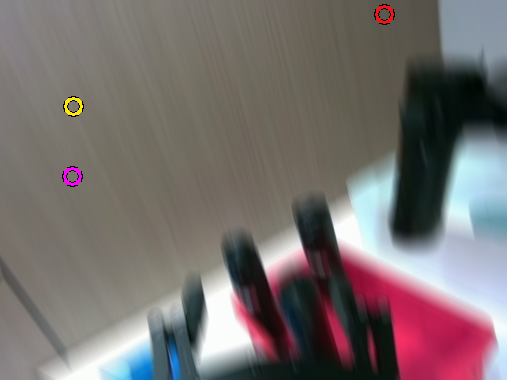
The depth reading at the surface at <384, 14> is 68.2 cm.
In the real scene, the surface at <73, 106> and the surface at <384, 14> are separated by 65.1 cm, point to point.
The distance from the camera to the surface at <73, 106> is 45.1 cm.
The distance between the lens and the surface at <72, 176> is 46.5 cm.
